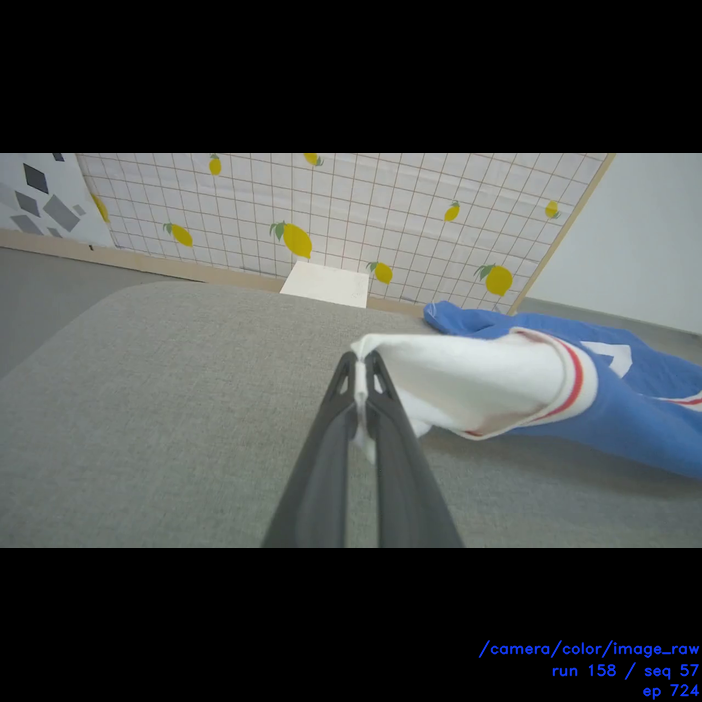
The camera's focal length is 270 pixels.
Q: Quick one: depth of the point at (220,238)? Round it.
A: 70 centimetres.
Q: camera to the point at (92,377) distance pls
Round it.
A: That's 20 centimetres.
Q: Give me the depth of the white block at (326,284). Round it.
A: About 66 centimetres.
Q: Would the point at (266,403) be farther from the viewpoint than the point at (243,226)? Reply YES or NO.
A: NO.
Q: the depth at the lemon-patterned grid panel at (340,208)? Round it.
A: It's roughly 62 centimetres from the lens.
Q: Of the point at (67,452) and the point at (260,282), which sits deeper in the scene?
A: The point at (260,282) lies farther out.
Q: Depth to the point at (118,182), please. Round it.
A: Close to 62 centimetres.
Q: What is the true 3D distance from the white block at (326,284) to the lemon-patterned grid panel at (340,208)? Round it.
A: It comes to 18 centimetres.
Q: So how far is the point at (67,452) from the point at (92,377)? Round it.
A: They're about 6 centimetres apart.
